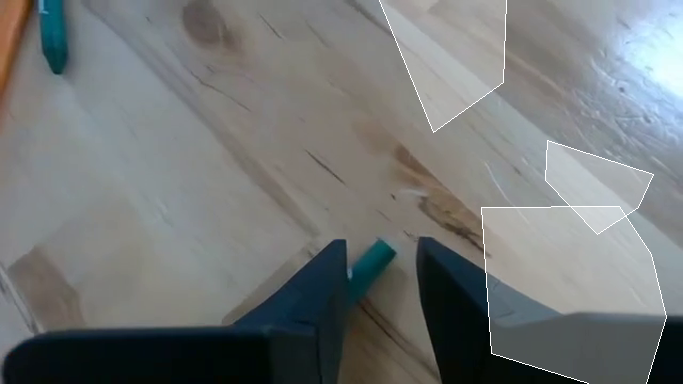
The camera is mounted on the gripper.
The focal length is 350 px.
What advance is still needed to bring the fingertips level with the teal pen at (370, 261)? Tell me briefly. Around 7mm forward.
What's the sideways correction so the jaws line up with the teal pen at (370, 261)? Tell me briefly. It's 3mm left.
